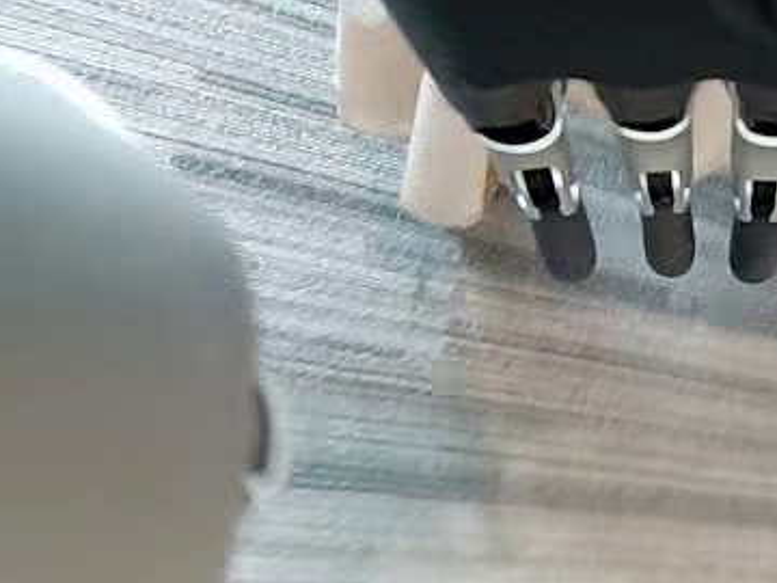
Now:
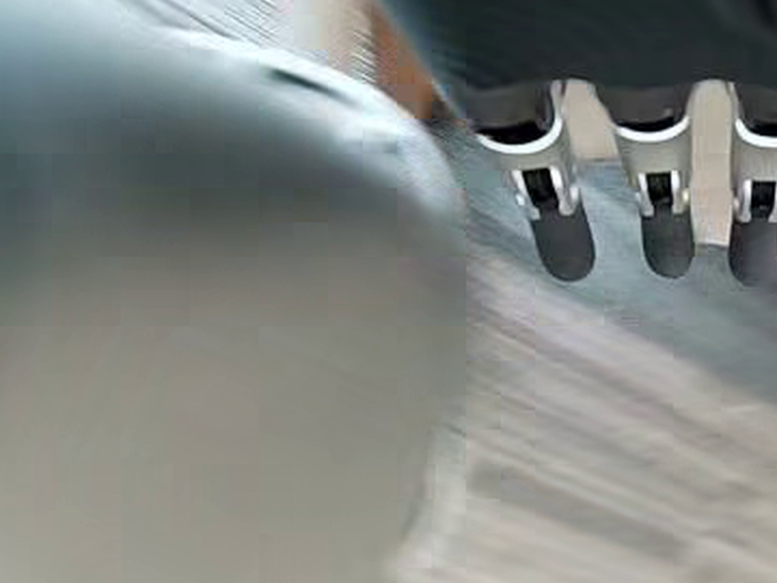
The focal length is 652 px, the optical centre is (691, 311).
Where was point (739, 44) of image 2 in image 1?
on the gripper
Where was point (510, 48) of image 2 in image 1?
on the gripper
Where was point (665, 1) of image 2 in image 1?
on the gripper
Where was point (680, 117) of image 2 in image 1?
on the gripper
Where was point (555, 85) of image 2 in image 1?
on the gripper
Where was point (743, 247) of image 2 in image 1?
on the gripper
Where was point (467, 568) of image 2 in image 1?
out of view
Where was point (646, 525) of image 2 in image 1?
out of view
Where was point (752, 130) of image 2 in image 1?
on the gripper
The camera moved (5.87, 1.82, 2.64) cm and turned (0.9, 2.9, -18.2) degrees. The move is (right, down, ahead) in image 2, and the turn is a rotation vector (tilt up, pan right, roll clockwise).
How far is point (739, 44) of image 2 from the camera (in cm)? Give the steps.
Same point in image 1: it moves with the camera, so can't triangulate
Depth ≈ 8.3 cm
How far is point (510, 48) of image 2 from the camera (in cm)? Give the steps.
Same point in image 1: it moves with the camera, so can't triangulate
Depth ≈ 8.7 cm
